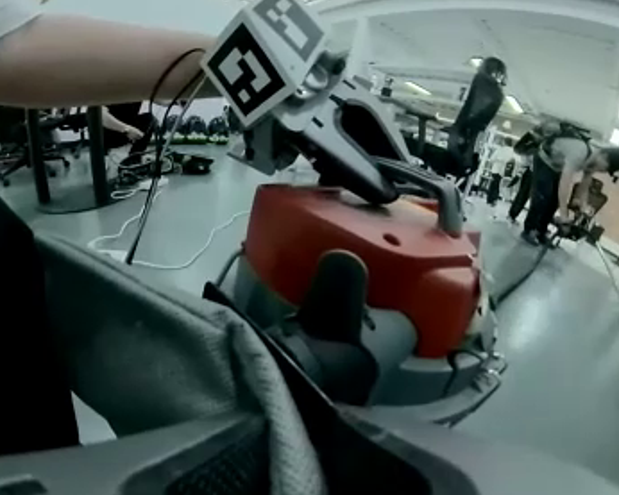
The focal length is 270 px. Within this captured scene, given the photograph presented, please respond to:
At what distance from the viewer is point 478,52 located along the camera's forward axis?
375.3cm

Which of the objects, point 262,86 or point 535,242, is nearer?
point 262,86

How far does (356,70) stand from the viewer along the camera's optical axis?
399.8 cm

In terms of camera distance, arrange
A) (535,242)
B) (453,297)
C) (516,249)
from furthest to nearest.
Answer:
(535,242), (516,249), (453,297)

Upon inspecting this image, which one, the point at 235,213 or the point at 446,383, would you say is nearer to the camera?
the point at 446,383

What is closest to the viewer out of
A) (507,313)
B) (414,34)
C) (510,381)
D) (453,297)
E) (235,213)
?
(453,297)

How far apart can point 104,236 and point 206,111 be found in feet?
11.92

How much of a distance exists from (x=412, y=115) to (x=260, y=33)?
2021 mm

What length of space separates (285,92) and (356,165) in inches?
3.21

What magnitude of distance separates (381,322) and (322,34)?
0.730ft

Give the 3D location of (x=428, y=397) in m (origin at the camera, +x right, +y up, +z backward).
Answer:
(0.091, -0.112, -0.176)

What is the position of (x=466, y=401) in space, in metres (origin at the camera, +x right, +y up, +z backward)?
(0.129, -0.123, -0.182)

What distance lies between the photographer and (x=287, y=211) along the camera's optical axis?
197 mm

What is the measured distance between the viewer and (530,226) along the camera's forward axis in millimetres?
2239

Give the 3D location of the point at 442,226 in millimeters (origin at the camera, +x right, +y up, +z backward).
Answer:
(109, 19, -210)

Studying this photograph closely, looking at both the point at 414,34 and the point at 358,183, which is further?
the point at 414,34

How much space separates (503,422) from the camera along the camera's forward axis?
1.618 feet

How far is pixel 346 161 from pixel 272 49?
100mm

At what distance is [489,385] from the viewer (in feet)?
0.63

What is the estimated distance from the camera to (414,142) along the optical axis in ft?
6.46

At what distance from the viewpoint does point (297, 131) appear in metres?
0.20

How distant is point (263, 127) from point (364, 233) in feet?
0.39

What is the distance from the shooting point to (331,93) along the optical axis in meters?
0.23
